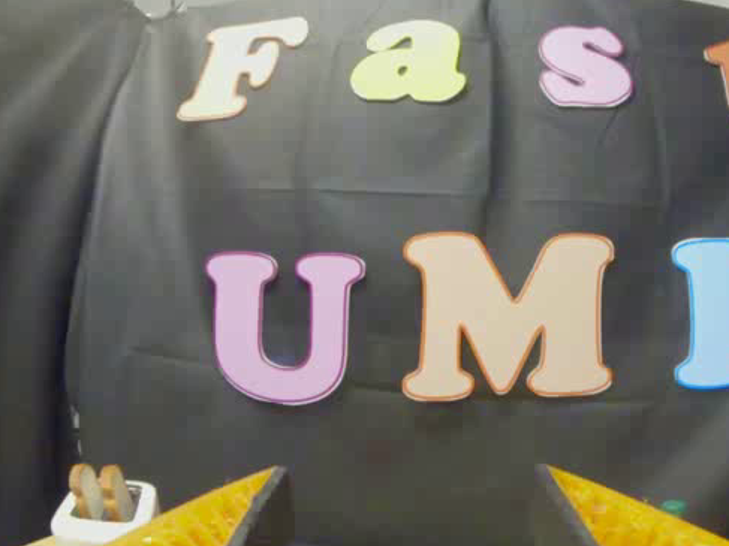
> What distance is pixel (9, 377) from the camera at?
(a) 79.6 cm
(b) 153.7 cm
(a) 79.6 cm
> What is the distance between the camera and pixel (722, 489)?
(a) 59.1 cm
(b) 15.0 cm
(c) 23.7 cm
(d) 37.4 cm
(a) 59.1 cm
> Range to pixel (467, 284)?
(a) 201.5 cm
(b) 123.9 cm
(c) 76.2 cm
(c) 76.2 cm
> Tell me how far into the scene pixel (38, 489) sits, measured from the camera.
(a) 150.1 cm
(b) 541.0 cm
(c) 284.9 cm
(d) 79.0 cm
(d) 79.0 cm
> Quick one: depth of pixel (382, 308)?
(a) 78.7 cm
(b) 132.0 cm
(a) 78.7 cm
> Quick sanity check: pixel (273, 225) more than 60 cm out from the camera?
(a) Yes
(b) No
(a) Yes
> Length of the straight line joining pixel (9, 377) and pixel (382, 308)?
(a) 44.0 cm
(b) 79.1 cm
(b) 79.1 cm
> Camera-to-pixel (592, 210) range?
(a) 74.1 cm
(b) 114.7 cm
(a) 74.1 cm
